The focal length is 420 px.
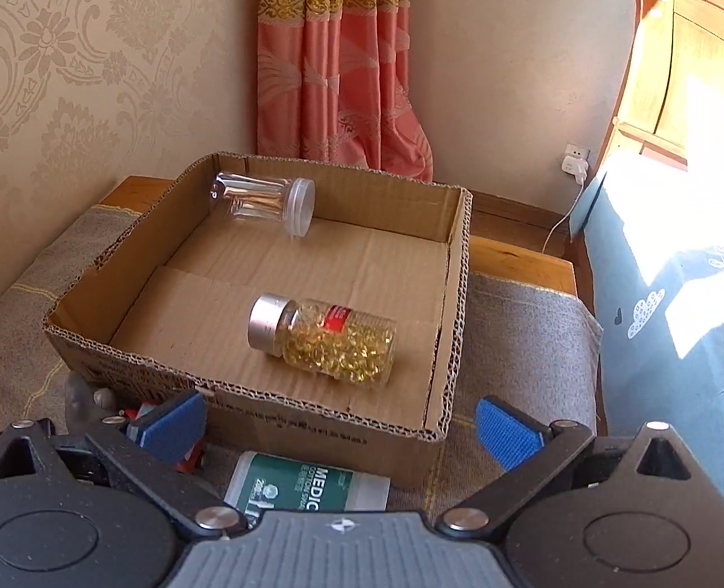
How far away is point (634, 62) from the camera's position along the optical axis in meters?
0.853

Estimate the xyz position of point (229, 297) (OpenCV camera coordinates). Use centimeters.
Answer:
(-10.3, 0.3, 31.9)

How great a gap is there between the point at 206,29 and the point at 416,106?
830 millimetres

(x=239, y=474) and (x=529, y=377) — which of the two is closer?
(x=239, y=474)

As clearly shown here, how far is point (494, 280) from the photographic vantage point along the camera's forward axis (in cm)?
38.4

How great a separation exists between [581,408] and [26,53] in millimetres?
606

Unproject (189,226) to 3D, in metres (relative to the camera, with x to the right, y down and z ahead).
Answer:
(-0.162, -0.064, 0.370)

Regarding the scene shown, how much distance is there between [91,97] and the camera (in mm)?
389

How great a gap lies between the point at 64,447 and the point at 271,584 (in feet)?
0.197

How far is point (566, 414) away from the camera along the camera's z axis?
0.285 metres

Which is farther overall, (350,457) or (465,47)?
(465,47)

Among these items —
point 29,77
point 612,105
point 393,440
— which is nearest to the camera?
point 393,440

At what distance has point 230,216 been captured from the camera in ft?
1.315

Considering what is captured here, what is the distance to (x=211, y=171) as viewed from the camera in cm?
38.2

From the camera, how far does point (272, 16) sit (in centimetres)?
65.8

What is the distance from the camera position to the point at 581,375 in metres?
0.310

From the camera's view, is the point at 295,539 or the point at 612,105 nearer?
the point at 295,539

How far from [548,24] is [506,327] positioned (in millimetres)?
1138

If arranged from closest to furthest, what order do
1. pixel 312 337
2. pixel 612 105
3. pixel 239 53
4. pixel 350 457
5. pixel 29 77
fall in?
1. pixel 350 457
2. pixel 312 337
3. pixel 29 77
4. pixel 239 53
5. pixel 612 105

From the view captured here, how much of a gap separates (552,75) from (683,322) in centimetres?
88.6

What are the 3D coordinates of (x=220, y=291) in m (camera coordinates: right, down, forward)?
(-0.112, -0.002, 0.321)

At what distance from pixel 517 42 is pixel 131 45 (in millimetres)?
1085

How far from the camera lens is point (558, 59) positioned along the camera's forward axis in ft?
3.423
